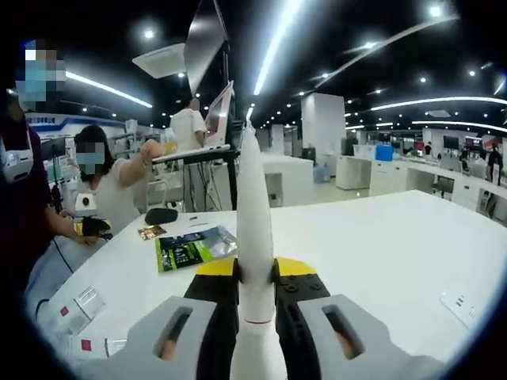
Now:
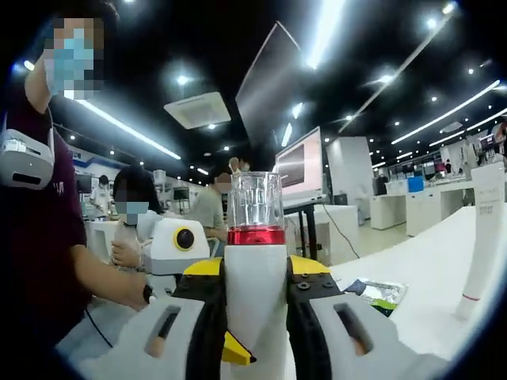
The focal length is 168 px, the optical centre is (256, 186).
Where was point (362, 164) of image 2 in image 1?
[335, 122]
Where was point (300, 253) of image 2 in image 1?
hidden
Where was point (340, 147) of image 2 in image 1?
[314, 102]
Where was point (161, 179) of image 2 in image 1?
[132, 128]
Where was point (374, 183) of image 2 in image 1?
[343, 142]
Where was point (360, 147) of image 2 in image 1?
[336, 106]
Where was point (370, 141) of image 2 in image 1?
[348, 102]
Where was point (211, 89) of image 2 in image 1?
[176, 40]
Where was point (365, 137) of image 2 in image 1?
[343, 97]
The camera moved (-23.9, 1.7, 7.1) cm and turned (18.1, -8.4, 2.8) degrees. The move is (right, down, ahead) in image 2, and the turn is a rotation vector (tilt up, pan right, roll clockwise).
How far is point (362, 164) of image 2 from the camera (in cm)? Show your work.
Match in image 1: (335, 122)
Lens distortion: too large to triangulate
Depth: about 401.0 cm
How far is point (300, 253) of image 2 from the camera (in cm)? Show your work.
Match in image 1: hidden, so can't triangulate
Depth: about 166.6 cm
